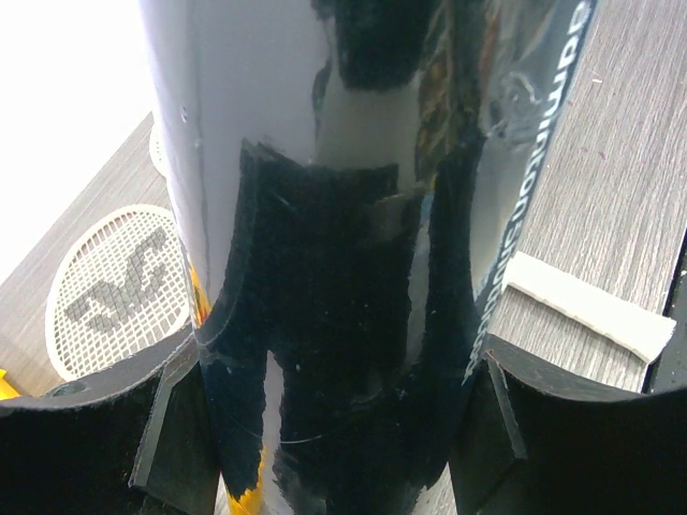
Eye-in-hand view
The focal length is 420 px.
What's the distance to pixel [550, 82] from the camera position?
5.5 cm.
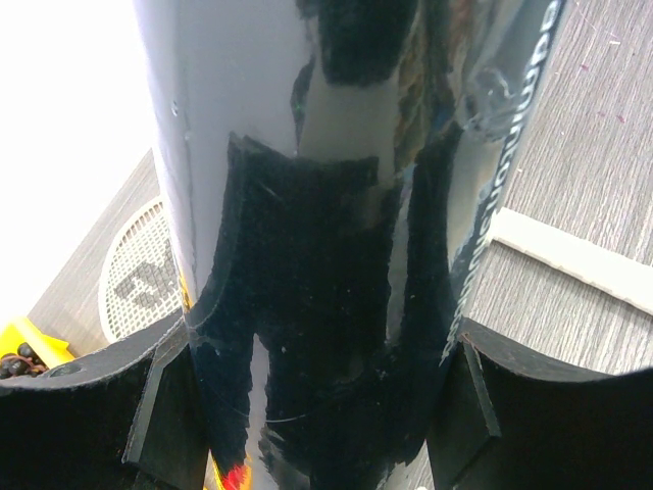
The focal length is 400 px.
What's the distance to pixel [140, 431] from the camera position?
7.4 cm.
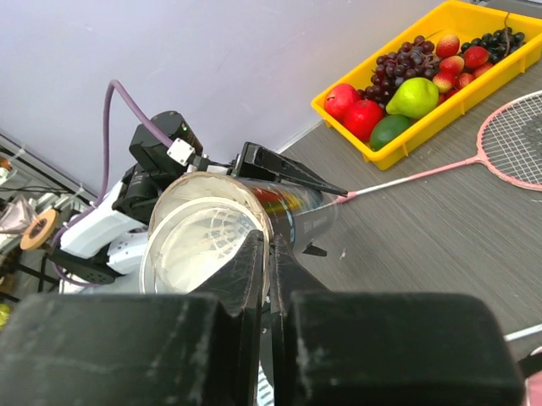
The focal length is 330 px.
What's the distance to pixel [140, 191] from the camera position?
42.0 cm.
